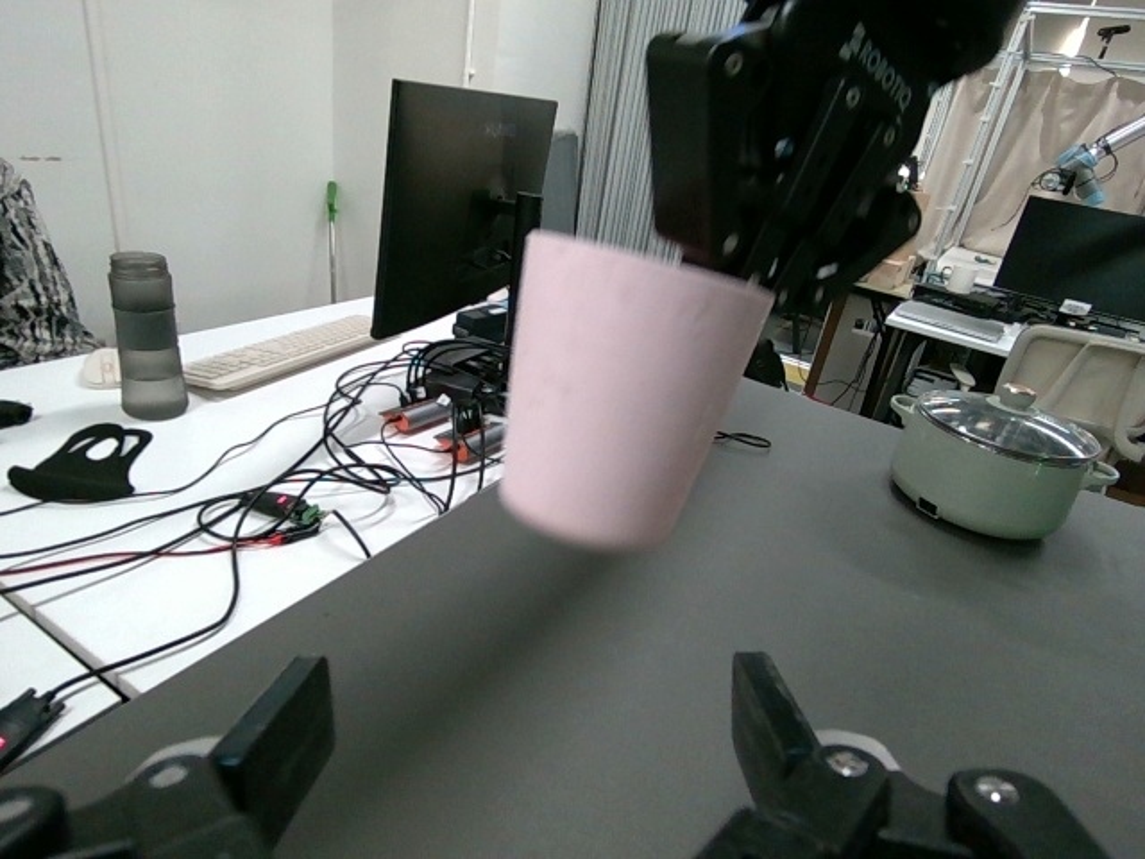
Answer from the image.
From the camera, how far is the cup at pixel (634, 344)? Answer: 0.201 meters
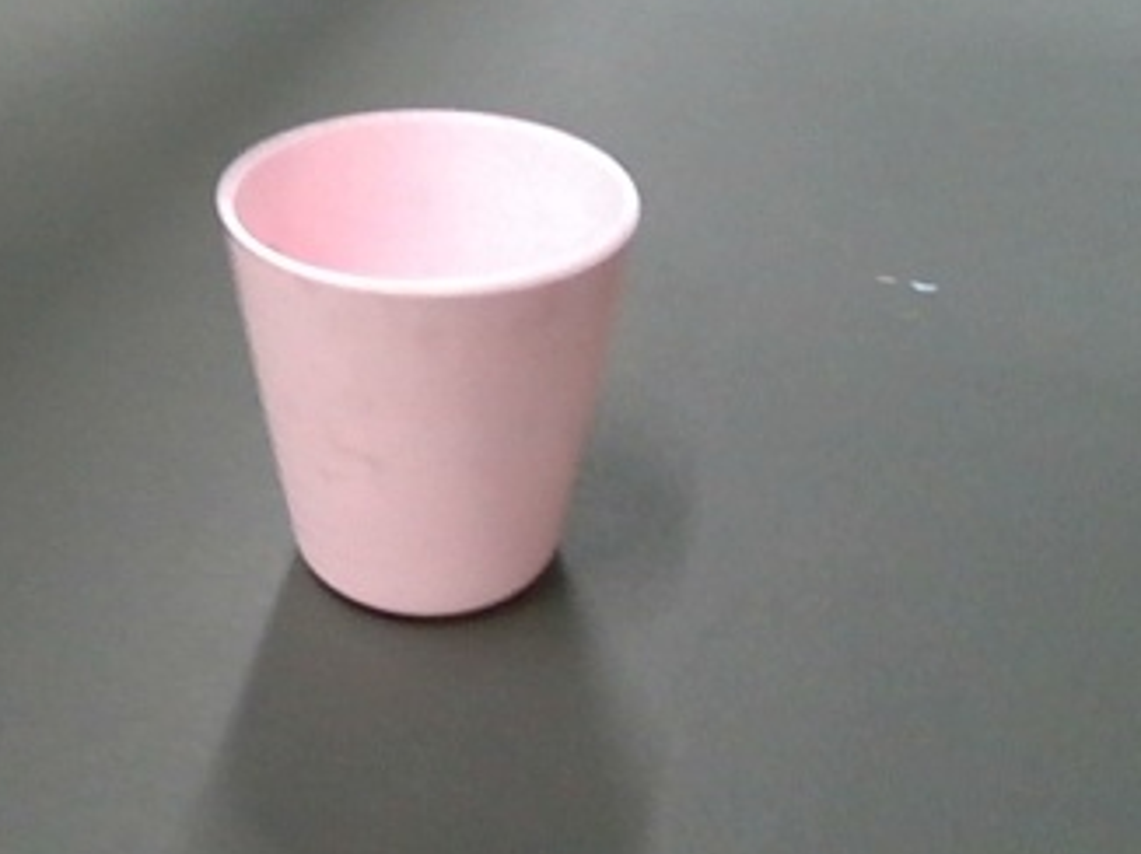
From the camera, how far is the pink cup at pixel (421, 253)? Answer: 0.284 meters
